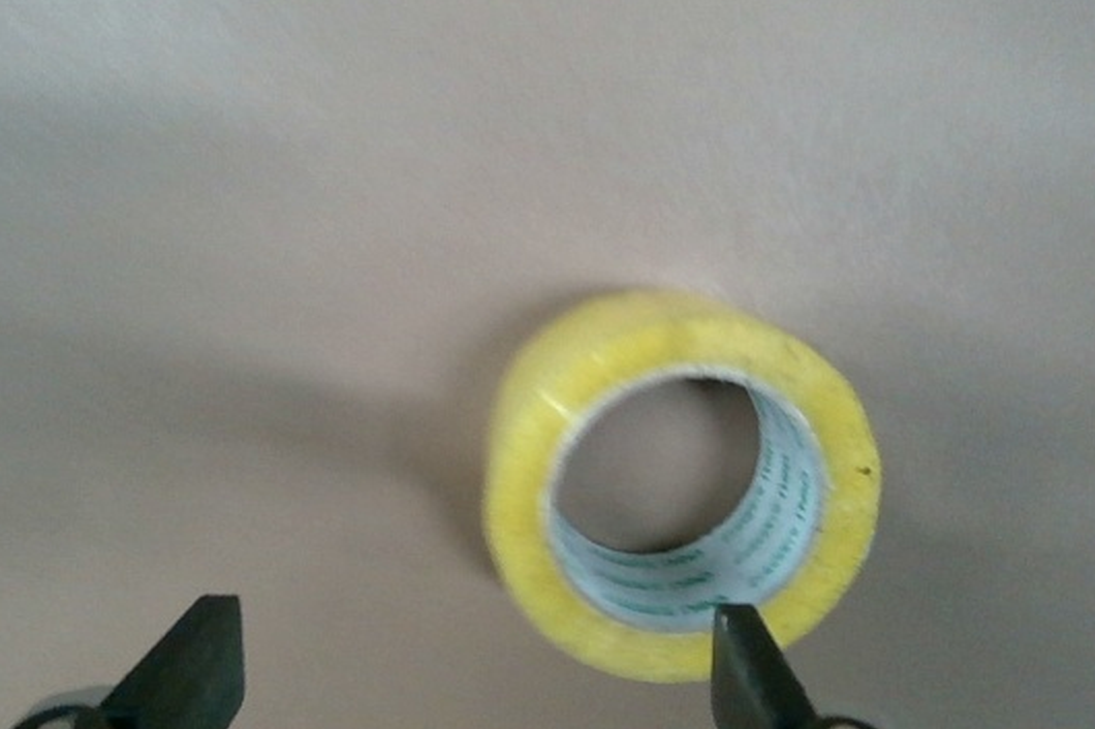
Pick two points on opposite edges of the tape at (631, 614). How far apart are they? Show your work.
Real span ≈ 10.9 cm
Edge pixels: (489, 463), (874, 514)
Span in pixels = √((874 - 489)² + (514 - 463)²) = 388 px
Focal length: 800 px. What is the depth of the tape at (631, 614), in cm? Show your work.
Depth = focal length · real span / span in pixels = 800 · 10.9 / 388 = 22.5 cm
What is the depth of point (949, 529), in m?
0.275
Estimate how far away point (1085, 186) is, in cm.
25.3
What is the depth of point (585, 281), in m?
0.251
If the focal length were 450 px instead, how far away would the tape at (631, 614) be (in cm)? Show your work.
Depth = focal length · real span / span in pixels = 450 · 10.9 / 388 = 12.6 cm
